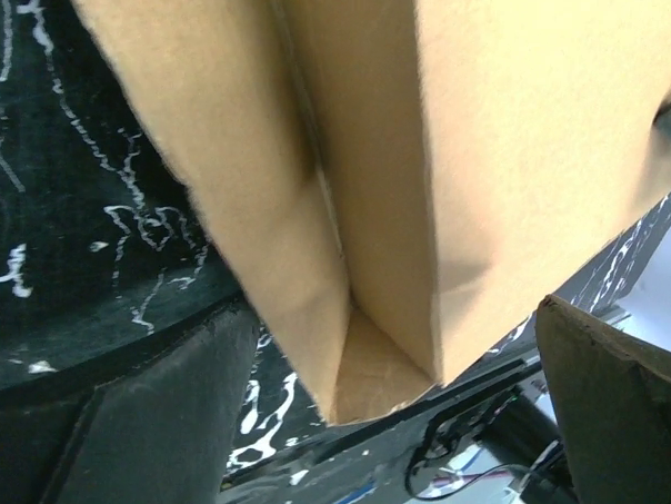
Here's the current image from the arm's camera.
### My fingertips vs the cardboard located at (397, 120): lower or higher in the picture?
Lower.

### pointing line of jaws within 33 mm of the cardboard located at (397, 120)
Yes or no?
No.

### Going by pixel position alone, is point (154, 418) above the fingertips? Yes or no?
No.

